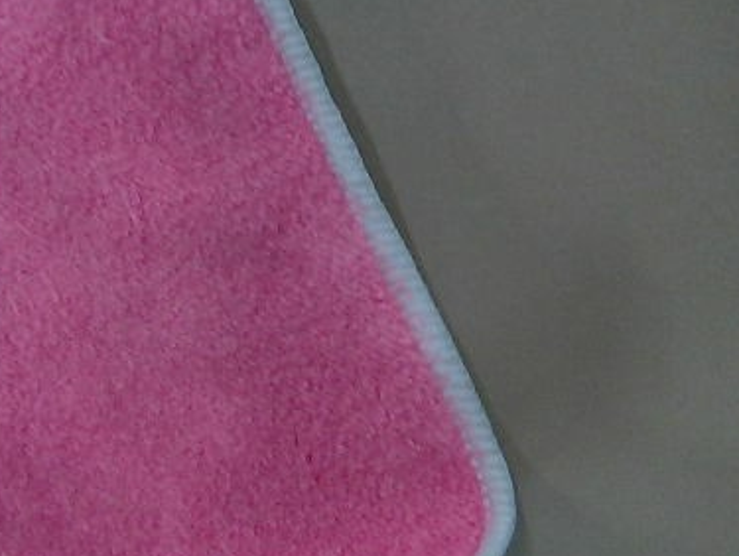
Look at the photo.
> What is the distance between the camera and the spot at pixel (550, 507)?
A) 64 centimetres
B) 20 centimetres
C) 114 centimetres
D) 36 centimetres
B
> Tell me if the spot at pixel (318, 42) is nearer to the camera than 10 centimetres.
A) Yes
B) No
B
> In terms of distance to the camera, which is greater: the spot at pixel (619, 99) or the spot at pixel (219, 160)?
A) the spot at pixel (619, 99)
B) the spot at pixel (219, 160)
B
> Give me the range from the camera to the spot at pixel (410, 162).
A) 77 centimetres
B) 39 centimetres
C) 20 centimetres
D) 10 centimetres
C
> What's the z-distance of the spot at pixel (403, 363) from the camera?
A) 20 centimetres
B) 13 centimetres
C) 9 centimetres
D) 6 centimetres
A
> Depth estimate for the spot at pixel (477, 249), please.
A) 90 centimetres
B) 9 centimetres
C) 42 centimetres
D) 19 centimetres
D
